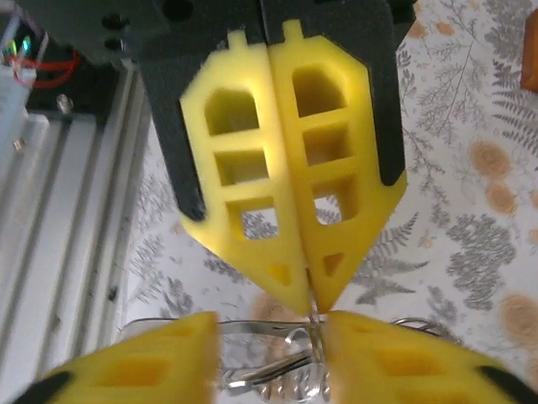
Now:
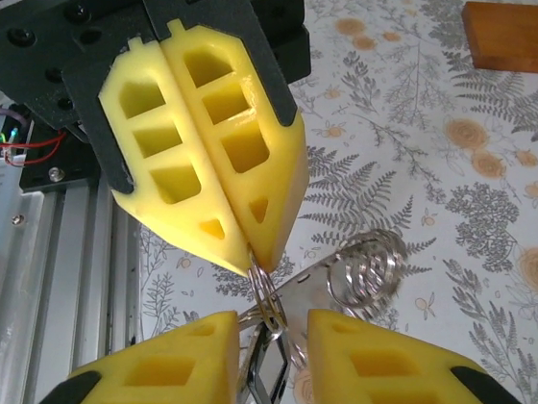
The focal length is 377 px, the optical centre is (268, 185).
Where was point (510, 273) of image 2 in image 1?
[487, 314]
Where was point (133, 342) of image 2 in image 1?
[113, 296]
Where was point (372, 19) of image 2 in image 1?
[430, 2]
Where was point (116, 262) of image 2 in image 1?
[111, 210]
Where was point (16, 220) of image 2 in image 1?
[17, 143]
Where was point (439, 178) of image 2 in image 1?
[449, 201]
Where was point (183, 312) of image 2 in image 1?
[167, 277]
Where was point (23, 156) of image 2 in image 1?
[33, 75]
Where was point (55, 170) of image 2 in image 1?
[63, 98]
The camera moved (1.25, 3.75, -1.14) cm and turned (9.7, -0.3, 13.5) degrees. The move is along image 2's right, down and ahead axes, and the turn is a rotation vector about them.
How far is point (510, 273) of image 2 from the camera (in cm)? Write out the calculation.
Match in image 1: (487, 314)
Lens distortion: small
With the camera's turn undone = (487, 314) rotated by (-9.7, 0.3, -13.5) degrees = (537, 329)
Disparity in y = 329 − 273 = 56 px
Pixels from centre = 329 − 185 = 144 px
Depth = (focal length × move down − pixels from centre × move ahead) / disparity = (377 × 3.75 − 144 × (-1.14)) / 56 = (1413.75 − (-164.16)) / 56 = 1577.91 / 56 = 28.2 cm
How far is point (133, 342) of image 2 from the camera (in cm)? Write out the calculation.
Match in image 1: (113, 296)
Lens distortion: small
With the camera's turn undone = (113, 296) rotated by (-9.7, 0.3, -13.5) degrees = (144, 405)
Disparity in y = 405 − 342 = 63 px
Pixels from centre = 405 − 185 = 220 px
Depth = (focal length × move down − pixels from centre × move ahead) / disparity = (377 × 3.75 − 220 × (-1.14)) / 63 = (1413.75 − (-250.8)) / 63 = 1664.55 / 63 = 26.4 cm
